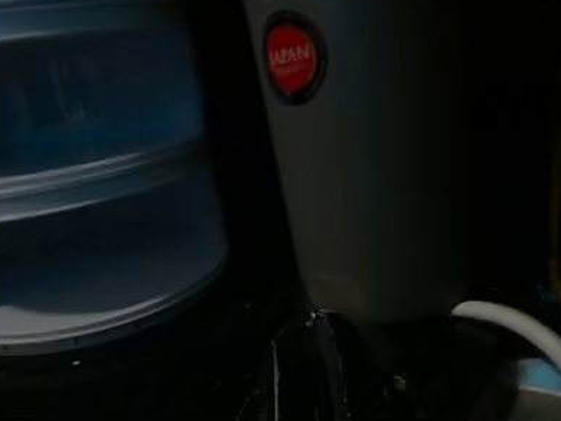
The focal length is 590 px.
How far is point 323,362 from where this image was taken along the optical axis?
0.274ft

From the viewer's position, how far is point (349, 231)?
1.079 ft

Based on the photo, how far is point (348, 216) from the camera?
1.070 ft

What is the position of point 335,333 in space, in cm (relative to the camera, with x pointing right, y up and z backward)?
(0.9, -1.9, -9.1)

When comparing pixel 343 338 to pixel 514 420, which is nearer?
pixel 343 338

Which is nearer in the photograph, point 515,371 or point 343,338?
point 343,338

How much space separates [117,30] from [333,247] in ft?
0.585

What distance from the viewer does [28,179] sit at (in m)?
0.341

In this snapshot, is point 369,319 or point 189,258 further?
point 189,258

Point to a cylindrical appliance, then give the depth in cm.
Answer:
(361,111), 30.3 cm

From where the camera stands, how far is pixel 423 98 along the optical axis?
0.304 metres

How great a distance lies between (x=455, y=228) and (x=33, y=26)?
10.18 inches

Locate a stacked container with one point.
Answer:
(36, 142)

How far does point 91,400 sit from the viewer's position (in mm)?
310

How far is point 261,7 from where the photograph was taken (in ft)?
1.040

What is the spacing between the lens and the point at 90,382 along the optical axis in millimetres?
327

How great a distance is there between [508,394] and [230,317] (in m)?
0.175

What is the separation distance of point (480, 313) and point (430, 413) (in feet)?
0.284

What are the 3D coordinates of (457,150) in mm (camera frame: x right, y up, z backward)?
(97, 33, -325)
